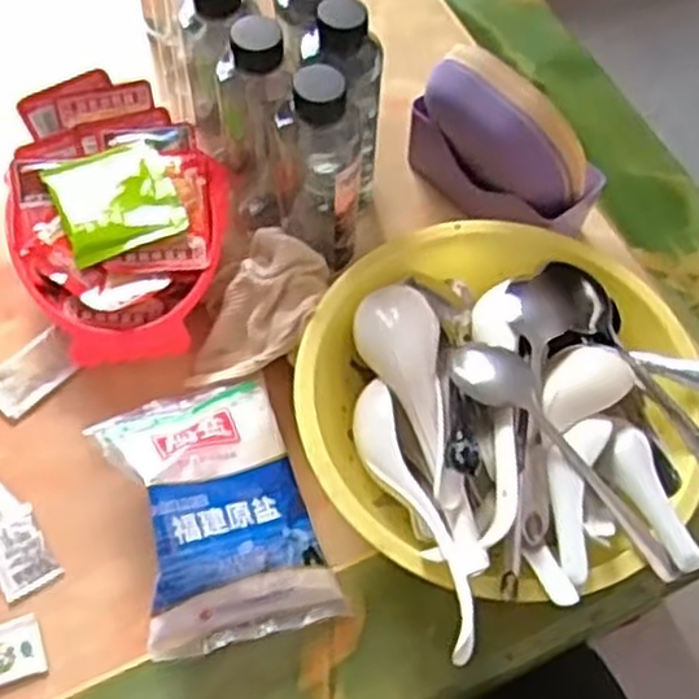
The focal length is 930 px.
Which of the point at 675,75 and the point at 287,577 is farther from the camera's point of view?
the point at 675,75

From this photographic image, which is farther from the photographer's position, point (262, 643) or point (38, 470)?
point (38, 470)

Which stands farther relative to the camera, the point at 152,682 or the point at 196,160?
the point at 196,160

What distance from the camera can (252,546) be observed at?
1.770ft

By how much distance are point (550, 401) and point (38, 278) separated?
1.119 ft

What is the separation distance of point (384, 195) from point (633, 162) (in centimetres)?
20.9

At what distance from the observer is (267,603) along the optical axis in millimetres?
540

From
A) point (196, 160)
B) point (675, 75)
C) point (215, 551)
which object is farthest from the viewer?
point (675, 75)

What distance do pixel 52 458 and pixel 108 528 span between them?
0.062 meters

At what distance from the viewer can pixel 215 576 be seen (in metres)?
0.527

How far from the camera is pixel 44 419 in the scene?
622 mm

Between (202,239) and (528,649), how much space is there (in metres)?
0.340

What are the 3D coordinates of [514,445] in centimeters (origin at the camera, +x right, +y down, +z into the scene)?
(9.6, 5.6, 54.3)

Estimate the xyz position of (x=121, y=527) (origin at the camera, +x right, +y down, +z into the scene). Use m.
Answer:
(-0.144, 0.112, 0.591)

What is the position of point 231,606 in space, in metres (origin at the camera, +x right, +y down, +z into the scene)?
(-0.067, 0.147, 0.534)

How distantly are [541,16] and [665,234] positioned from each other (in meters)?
0.243

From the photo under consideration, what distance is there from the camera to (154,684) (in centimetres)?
53.4

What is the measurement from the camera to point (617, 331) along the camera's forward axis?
0.620m

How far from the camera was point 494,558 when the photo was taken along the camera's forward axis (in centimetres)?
51.6

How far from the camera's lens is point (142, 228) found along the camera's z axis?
0.625m

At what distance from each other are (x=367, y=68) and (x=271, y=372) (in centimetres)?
20.6

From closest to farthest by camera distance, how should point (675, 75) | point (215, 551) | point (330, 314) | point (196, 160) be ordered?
point (215, 551)
point (330, 314)
point (196, 160)
point (675, 75)

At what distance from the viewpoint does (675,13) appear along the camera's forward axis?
173.5 centimetres
